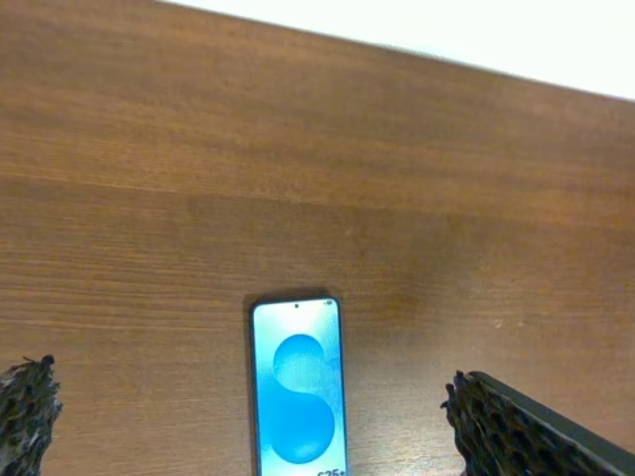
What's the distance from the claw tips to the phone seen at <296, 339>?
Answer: 25.3 cm
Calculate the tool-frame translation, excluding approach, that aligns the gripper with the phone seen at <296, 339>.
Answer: right by 2.8 cm; down by 15.0 cm
